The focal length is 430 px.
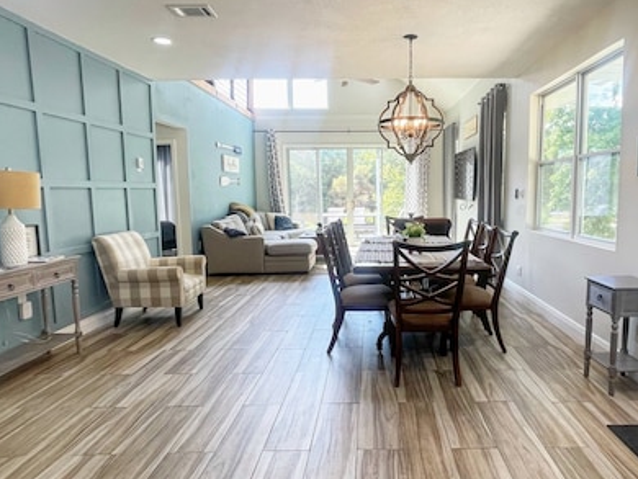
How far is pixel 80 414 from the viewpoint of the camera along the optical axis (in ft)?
8.77

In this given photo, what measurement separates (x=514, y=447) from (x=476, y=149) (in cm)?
531

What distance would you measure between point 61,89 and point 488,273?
3897 mm

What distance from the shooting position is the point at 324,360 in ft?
10.7

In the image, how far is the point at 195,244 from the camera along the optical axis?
7062 mm

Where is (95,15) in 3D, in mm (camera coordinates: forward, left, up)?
(3443, 1582, 1632)

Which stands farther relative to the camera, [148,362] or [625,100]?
[148,362]

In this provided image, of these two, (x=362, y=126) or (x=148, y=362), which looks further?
(x=362, y=126)

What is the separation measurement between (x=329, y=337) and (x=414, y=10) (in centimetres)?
268

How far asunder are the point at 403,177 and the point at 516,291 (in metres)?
5.09

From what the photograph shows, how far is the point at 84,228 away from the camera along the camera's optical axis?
4306mm

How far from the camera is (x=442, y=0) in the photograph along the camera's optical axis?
9.43ft

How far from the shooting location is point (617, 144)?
9.43 ft

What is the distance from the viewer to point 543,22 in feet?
10.4

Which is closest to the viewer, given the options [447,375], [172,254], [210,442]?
[210,442]

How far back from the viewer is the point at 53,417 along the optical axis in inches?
105

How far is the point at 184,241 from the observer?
22.8ft

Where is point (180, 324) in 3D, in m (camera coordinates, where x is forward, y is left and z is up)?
(4.35, 1.27, -0.81)

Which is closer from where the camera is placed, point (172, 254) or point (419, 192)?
point (172, 254)

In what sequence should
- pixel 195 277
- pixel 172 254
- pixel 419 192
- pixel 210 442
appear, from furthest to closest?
pixel 419 192 > pixel 172 254 > pixel 195 277 > pixel 210 442

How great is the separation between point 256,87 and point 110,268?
6.58m

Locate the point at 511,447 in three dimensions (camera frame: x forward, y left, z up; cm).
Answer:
(198, -94, -101)

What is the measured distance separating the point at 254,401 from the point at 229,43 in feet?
9.82
